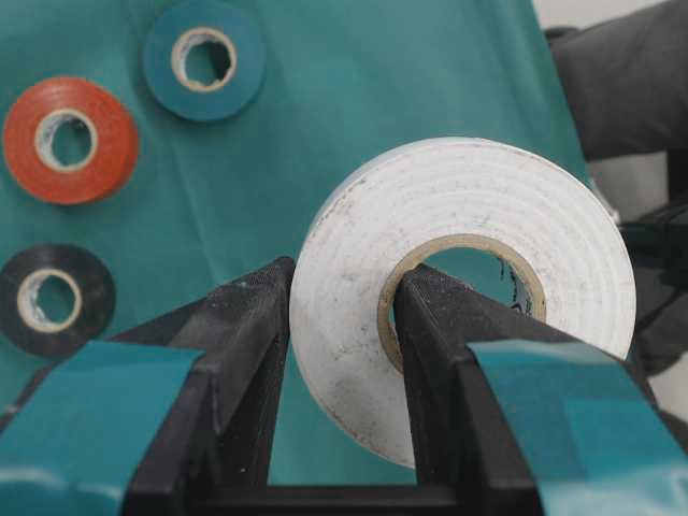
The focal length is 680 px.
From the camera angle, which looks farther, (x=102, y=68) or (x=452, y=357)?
(x=102, y=68)

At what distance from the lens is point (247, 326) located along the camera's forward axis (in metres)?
0.116

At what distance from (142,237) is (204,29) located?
5.20 inches

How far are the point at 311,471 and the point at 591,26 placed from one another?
1.677 feet

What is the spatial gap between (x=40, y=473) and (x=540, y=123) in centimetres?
40.5

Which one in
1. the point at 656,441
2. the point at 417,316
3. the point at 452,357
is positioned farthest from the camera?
the point at 417,316

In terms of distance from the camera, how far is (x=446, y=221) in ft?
0.464

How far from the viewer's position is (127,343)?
10.1 centimetres

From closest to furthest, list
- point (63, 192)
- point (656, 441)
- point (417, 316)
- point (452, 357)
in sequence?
point (656, 441)
point (452, 357)
point (417, 316)
point (63, 192)

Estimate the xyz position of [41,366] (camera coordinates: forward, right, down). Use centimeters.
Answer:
(43.0, -18.5, 7.2)

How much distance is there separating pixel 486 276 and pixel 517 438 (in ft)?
1.172

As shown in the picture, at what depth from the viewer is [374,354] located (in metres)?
0.151

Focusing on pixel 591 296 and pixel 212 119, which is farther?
pixel 212 119

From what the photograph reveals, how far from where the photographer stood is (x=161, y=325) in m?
0.112

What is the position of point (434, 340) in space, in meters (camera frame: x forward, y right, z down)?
(0.108, 0.016, 0.014)

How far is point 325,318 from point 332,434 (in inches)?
11.74

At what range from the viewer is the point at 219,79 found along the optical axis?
425mm

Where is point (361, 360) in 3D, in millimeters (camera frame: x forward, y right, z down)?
(152, 6, 24)

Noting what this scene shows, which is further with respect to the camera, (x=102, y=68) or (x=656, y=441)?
(x=102, y=68)

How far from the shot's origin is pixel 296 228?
0.428 m

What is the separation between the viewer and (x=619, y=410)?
0.279 ft

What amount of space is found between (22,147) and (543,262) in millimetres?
358

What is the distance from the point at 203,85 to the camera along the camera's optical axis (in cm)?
42.3
